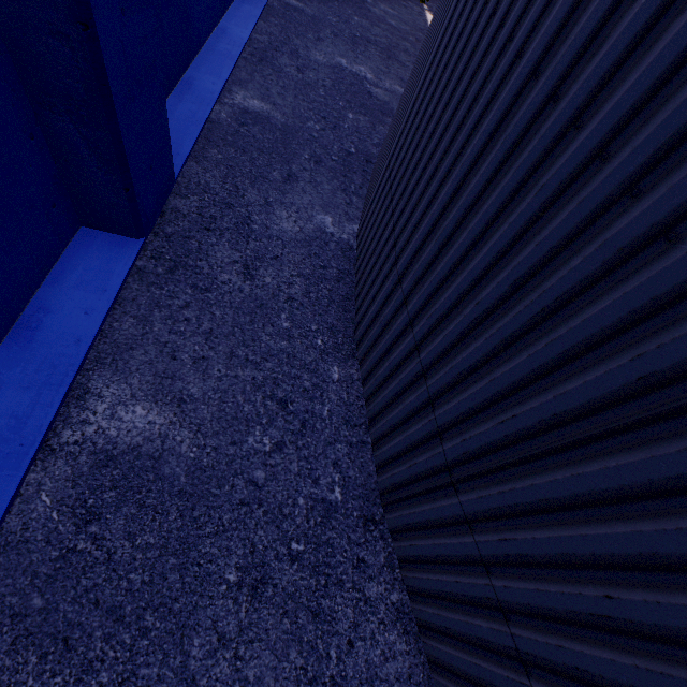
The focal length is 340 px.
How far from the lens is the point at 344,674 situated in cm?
203

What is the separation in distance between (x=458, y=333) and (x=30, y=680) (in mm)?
2731

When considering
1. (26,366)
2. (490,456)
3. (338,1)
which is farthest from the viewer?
(338,1)

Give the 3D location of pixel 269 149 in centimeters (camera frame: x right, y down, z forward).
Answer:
(-95, -252, 446)

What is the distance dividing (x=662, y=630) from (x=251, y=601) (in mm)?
1976

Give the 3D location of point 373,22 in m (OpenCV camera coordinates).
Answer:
(0.72, -7.79, 8.32)

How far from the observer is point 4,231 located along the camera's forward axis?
2.19 m

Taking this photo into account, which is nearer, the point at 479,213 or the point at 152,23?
the point at 479,213

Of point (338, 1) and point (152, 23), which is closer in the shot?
point (152, 23)

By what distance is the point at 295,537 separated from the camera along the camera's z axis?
7.61 feet

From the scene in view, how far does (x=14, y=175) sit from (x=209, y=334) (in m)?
1.55

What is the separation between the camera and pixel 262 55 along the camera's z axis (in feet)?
18.9

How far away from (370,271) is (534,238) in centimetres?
190

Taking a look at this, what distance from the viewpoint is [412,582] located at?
2.27 m

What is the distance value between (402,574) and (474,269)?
2105 millimetres

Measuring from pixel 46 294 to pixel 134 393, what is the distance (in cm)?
106

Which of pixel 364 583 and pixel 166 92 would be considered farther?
pixel 166 92

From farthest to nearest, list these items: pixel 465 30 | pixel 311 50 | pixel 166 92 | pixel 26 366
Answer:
1. pixel 311 50
2. pixel 166 92
3. pixel 26 366
4. pixel 465 30

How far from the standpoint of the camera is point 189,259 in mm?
3219

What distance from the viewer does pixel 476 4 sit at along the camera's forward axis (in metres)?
2.03

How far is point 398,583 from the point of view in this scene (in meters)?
2.36

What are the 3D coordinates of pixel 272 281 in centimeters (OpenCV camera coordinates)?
(-70, -61, 337)

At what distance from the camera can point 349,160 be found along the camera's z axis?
4887mm
